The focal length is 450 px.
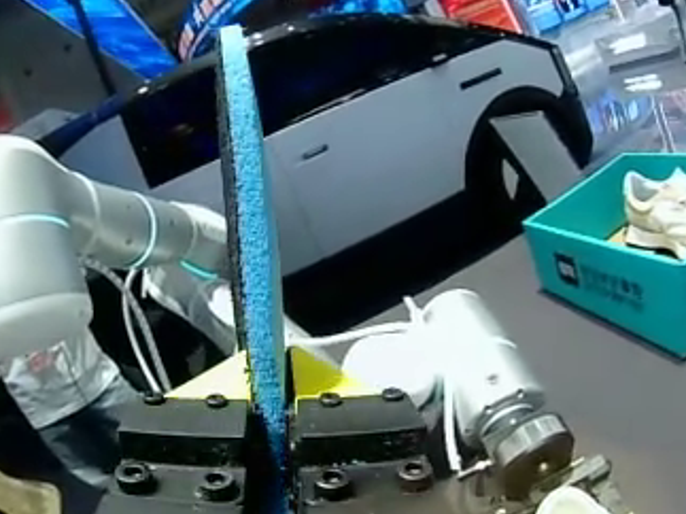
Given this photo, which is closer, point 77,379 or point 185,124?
point 77,379

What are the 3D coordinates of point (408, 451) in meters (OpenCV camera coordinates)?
(0.015, 0.041, 0.089)

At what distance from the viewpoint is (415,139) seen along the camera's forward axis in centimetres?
267.9

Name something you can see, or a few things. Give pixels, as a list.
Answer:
- insole (258, 230)

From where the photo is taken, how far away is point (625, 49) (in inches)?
193.59

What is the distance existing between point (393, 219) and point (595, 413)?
7.674 ft

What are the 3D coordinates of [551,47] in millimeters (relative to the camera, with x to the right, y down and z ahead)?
(1584, -1435, 2789)

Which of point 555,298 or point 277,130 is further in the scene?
point 277,130

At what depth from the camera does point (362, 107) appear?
258.3cm

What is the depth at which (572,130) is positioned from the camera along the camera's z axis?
2.912m

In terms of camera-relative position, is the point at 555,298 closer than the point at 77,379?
Yes

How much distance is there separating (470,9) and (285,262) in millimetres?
4983

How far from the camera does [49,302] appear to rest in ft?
0.945

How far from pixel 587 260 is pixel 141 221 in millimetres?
608

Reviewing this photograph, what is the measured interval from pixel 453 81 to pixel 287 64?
1064 mm

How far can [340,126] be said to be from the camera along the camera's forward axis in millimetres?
2580

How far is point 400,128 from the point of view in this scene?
2.648 meters

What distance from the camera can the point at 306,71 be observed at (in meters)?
2.605
